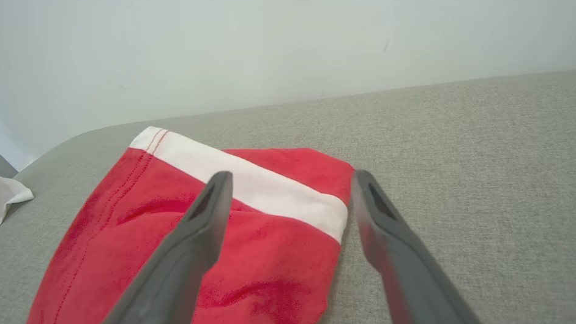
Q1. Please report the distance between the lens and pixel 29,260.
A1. 10.4 in

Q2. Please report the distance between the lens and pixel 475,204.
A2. 7.0 in

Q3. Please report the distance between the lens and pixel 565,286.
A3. 5.2 in

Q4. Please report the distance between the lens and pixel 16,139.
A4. 36.8 in

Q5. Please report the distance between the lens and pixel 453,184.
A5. 7.7 in

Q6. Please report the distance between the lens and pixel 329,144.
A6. 10.1 in

